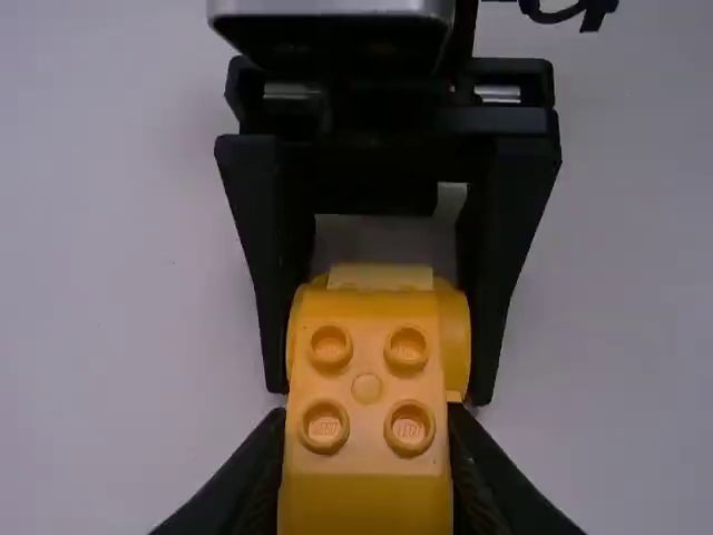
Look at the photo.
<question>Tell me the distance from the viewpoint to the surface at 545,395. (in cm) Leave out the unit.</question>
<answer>15.0</answer>
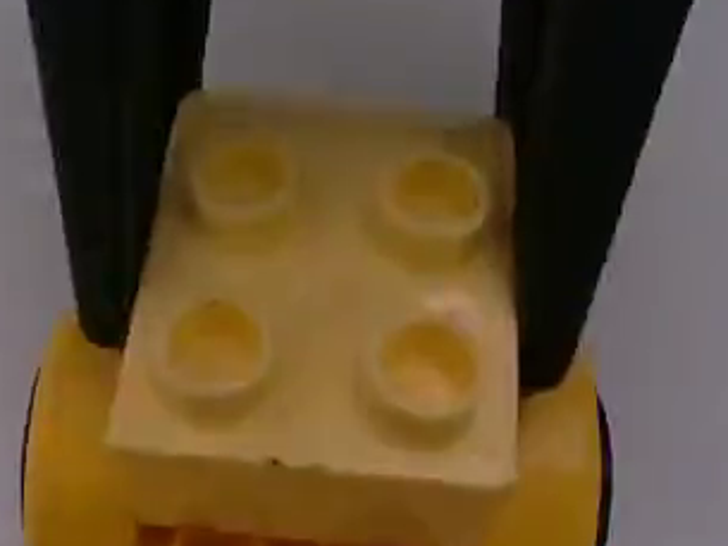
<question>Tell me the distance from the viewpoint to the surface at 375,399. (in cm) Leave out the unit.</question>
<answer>7.1</answer>
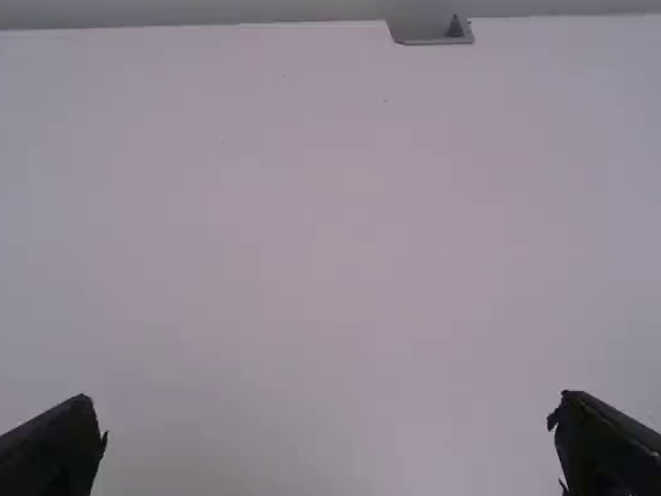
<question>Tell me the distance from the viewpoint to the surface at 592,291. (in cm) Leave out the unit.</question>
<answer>27.2</answer>
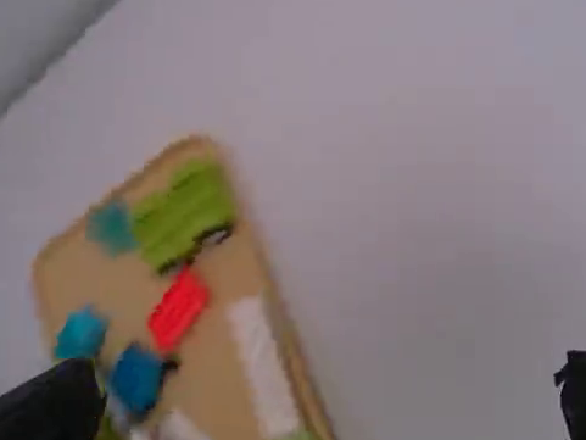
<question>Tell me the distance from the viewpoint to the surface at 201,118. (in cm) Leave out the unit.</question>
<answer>38.9</answer>
